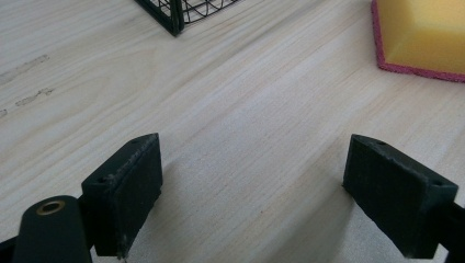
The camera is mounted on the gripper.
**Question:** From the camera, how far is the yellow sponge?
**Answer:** The picture puts the yellow sponge at a depth of 114 mm.

